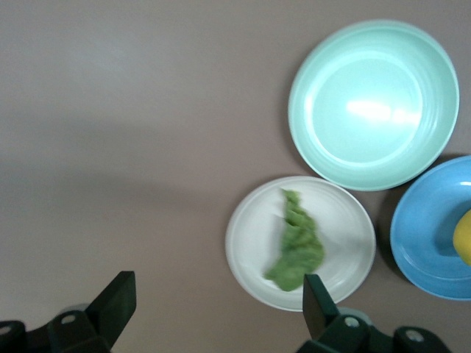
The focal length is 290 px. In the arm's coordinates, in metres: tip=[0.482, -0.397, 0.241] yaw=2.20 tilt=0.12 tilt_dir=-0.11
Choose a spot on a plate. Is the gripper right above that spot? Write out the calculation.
Plate: at (373, 104)
Going straight down, the gripper lands at: (244, 193)
Offset right in the image ≈ 0.164 m
Offset up in the image ≈ 0.117 m
Image right, in the arm's axes = (cos(yaw), sin(yaw)) = (cos(2.20), sin(2.20)) = (-0.589, 0.808)
Image up, in the arm's axes = (-sin(yaw), cos(yaw)) = (-0.808, -0.589)
Move = offset right * image right + offset up * image up = 0.164 * (-0.589, 0.808) + 0.117 * (-0.808, -0.589) = (-0.191, 0.064) m
New position = tip + move = (0.482, -0.397) + (-0.191, 0.064) = (0.291, -0.333) m
Length of the move = sqrt((-0.191)^2 + 0.064^2) = 0.201 m
Lined up (within 0.02 m)? 0.201 >= 0.02, so no
